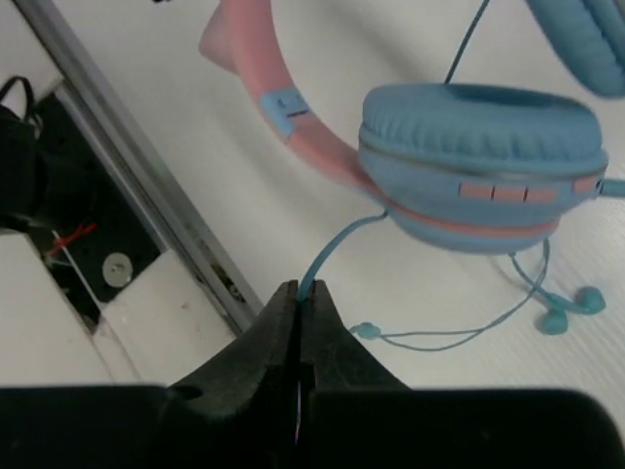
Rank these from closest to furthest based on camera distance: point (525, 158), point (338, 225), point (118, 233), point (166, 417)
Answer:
1. point (166, 417)
2. point (525, 158)
3. point (338, 225)
4. point (118, 233)

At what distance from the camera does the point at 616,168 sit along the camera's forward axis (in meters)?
0.331

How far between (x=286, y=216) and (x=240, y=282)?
0.065m

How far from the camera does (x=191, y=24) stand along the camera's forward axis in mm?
449

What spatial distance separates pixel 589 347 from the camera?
33.1 centimetres

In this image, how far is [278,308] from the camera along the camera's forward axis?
0.117 m

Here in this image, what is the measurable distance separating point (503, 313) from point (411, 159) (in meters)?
0.215

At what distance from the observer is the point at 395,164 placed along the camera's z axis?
178 millimetres

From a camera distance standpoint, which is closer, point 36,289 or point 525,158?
point 525,158

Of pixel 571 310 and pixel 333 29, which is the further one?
pixel 333 29

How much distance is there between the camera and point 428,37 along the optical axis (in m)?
0.378

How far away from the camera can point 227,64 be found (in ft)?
0.795

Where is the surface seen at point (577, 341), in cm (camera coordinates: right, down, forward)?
(17.1, 6.9, 33.3)

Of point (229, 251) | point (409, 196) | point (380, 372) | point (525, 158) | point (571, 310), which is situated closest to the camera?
point (380, 372)

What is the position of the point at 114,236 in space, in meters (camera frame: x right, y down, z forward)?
(-0.171, 0.002, 0.456)

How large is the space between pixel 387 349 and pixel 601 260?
0.154 meters

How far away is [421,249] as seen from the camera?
14.62 inches

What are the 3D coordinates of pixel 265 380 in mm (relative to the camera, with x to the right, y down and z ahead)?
(-7, 22, 79)

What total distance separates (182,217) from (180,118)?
85 millimetres

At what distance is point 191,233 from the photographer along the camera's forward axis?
1.434 feet

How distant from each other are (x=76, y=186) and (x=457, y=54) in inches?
12.59

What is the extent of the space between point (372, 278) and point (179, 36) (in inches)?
10.59

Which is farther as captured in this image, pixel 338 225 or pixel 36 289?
pixel 36 289
